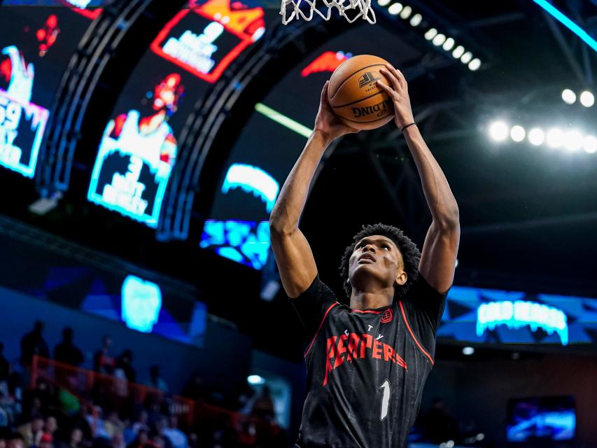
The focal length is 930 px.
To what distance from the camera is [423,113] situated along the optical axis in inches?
499

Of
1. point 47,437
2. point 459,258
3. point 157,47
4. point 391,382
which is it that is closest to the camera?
point 391,382

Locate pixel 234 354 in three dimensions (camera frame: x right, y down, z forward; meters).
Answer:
(-1.07, 2.17, 15.55)

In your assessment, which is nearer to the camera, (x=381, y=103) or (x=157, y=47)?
(x=381, y=103)

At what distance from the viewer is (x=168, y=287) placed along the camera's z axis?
13.6 meters

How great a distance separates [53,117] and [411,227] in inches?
220

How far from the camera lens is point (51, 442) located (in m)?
9.44

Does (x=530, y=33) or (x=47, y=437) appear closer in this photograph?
(x=47, y=437)

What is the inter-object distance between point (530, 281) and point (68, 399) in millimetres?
7262

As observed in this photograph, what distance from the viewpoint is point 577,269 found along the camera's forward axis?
593 inches

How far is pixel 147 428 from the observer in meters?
11.2

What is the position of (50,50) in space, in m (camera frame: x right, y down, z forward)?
(-2.88, -2.02, 10.92)

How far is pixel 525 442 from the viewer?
54.9 feet

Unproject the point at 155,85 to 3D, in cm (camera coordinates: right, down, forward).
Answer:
(-180, -176, 1183)

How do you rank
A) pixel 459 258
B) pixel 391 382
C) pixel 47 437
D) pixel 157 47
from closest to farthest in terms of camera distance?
pixel 391 382, pixel 47 437, pixel 157 47, pixel 459 258

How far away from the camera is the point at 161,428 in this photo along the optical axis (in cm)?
1143

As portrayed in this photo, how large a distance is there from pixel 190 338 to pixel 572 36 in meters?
7.13

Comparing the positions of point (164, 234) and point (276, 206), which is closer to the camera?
point (276, 206)

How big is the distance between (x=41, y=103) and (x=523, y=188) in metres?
7.22

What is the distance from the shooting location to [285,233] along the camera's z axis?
3.58 meters

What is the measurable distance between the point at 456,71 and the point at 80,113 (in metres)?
4.99

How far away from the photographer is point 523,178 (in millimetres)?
13854

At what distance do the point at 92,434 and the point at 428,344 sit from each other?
7.42m
